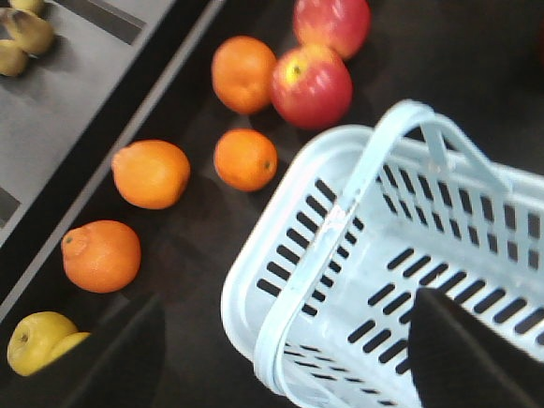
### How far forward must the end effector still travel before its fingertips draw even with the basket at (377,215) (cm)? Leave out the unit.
32.4

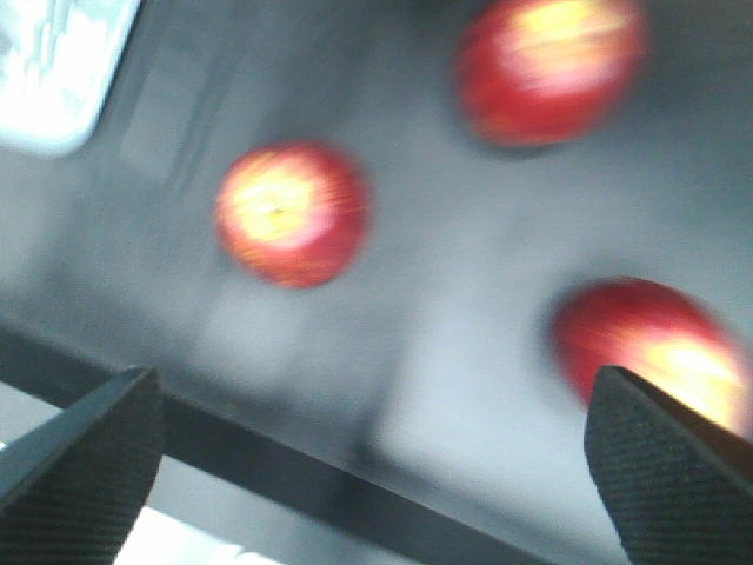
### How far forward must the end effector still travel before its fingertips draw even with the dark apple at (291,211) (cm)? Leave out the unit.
14.7

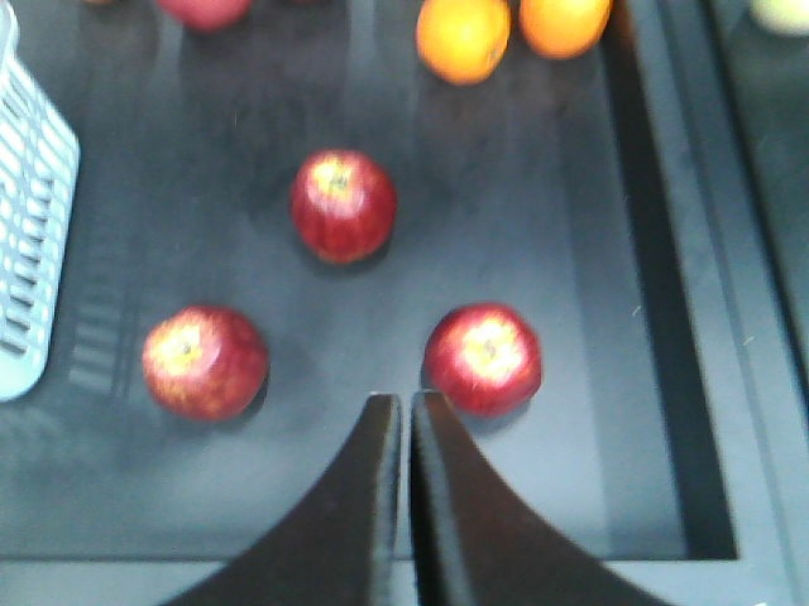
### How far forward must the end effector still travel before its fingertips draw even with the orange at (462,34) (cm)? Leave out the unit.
41.7

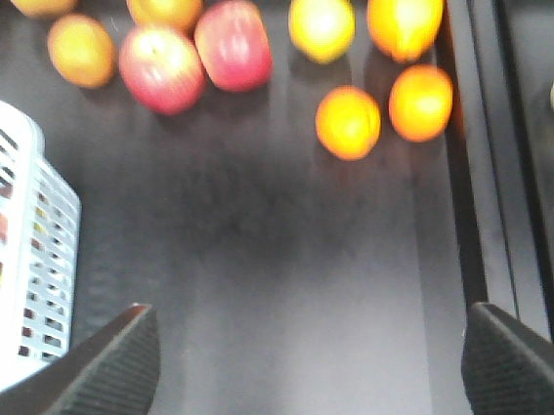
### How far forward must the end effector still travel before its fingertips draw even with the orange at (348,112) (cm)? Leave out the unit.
44.1

